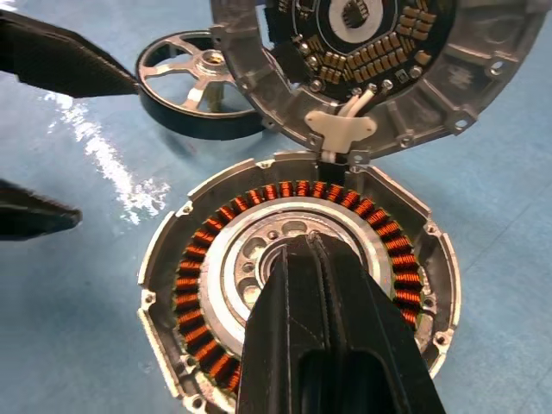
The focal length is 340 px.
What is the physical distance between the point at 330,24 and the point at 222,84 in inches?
3.94

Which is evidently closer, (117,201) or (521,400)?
(521,400)

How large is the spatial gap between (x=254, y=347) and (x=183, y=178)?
5.58 inches

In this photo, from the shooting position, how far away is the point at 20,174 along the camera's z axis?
21.2 centimetres

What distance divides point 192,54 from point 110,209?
0.336ft

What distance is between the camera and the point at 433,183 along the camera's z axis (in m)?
0.161

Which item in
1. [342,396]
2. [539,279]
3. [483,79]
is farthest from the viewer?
[539,279]

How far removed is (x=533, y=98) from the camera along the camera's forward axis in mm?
188

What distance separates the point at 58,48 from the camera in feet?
0.454

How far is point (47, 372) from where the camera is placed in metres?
0.134

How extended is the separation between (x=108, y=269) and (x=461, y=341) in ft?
0.494

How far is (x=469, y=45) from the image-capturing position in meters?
0.093

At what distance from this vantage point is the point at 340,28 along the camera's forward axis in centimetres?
10.7

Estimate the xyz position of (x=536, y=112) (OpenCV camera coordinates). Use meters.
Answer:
(0.143, -0.051, 0.182)

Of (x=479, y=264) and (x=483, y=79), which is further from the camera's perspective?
(x=479, y=264)

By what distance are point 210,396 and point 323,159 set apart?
0.088 meters

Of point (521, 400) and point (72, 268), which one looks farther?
point (72, 268)

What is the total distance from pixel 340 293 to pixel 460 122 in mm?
73

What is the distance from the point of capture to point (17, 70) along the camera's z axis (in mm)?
143

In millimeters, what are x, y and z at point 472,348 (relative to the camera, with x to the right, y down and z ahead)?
(71, 49, 118)

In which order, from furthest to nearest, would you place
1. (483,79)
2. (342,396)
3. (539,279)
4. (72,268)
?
(72,268)
(539,279)
(483,79)
(342,396)

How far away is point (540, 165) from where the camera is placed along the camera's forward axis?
0.526ft

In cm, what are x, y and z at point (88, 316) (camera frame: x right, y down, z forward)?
(-7.9, 4.7, 14.6)
